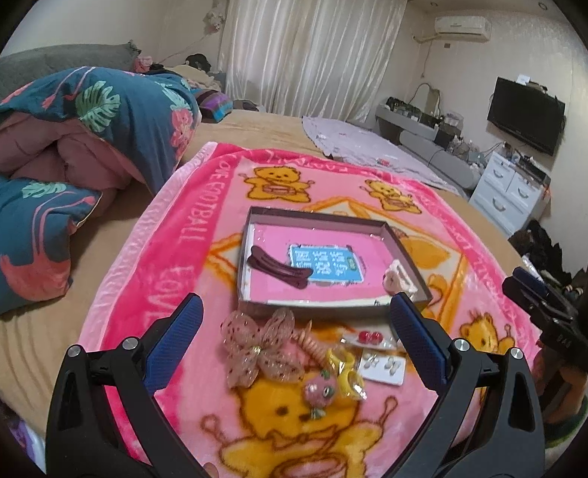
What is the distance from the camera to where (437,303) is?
36.7 cm

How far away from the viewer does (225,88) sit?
7.121 ft

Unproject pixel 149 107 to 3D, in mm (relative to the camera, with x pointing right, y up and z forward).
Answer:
(-292, 262, 339)

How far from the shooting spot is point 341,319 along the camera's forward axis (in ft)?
0.999

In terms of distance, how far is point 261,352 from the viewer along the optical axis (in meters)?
0.233

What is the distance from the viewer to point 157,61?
61.86 inches

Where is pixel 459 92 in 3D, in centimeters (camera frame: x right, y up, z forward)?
(183.6, 160.1, 165.4)

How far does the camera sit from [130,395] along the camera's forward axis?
4.2cm

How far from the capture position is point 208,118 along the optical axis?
3.564ft

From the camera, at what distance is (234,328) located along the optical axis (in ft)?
0.770

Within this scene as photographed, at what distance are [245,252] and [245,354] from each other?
17.4cm

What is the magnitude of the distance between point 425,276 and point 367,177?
0.475 metres

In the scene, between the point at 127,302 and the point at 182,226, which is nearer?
the point at 127,302

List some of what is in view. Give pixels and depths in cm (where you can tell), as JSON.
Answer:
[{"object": "folded floral quilt", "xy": [90, 144]}, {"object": "dark maroon hair clip", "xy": [279, 267], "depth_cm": 35.8}, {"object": "pink butterfly bow", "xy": [258, 350], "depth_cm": 23.3}, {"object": "white dresser", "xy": [512, 197]}, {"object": "strawberry clip", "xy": [320, 391], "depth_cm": 19.9}, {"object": "TV", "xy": [527, 115]}]

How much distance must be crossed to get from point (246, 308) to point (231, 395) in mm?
110

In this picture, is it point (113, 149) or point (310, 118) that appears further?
point (310, 118)

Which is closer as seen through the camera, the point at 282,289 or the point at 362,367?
the point at 362,367

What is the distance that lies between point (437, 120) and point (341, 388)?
2801mm
